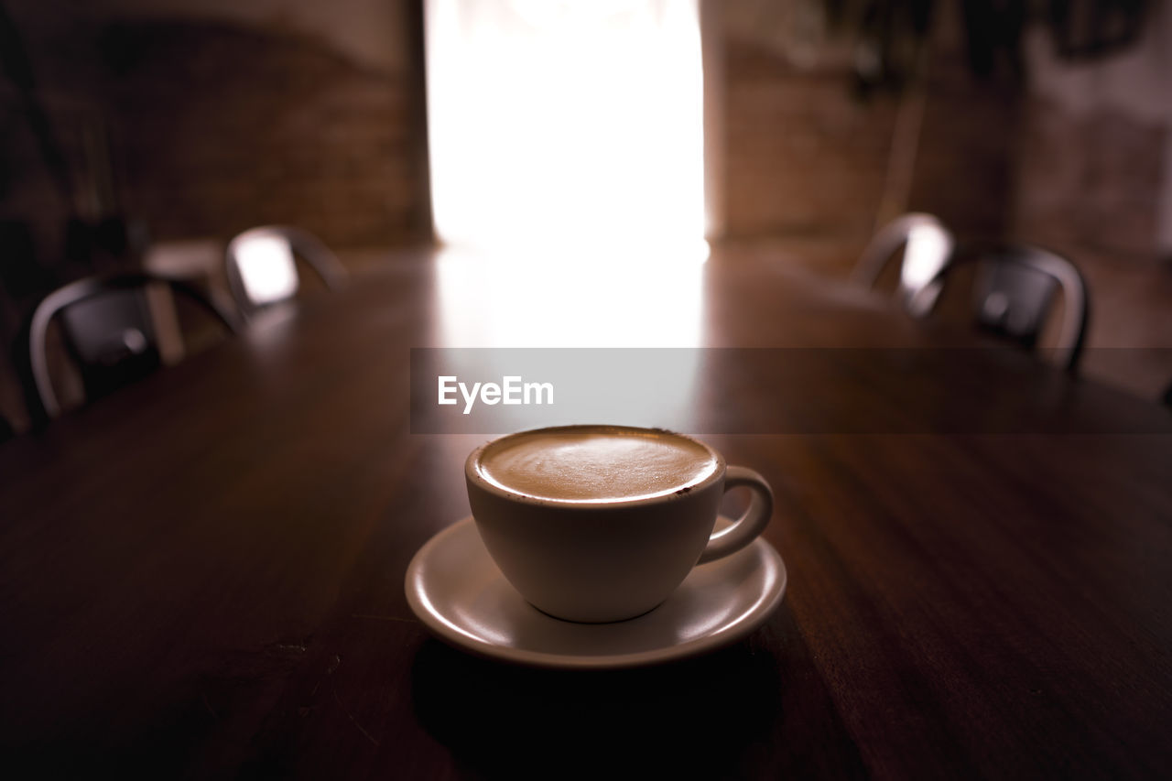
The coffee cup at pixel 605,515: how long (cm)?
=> 11.7
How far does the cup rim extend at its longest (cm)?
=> 10.4
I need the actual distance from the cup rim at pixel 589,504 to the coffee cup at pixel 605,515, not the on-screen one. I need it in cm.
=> 0.8
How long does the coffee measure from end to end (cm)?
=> 10.2
